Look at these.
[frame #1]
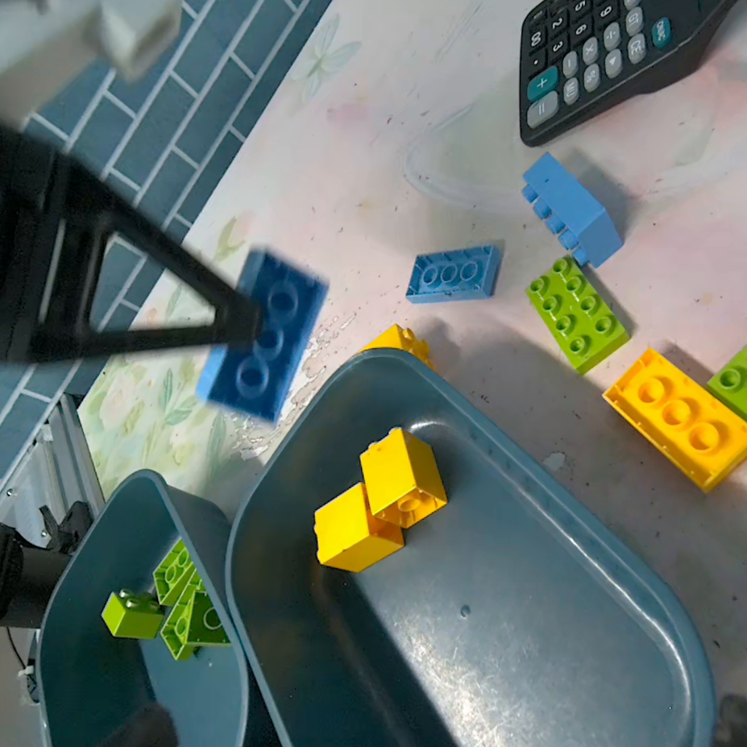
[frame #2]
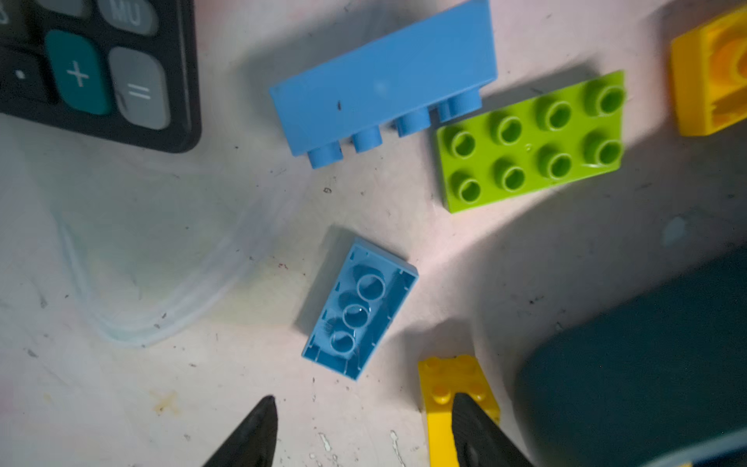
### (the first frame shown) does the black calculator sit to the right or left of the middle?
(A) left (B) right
(B)

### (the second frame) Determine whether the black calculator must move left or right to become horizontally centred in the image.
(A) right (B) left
(A)

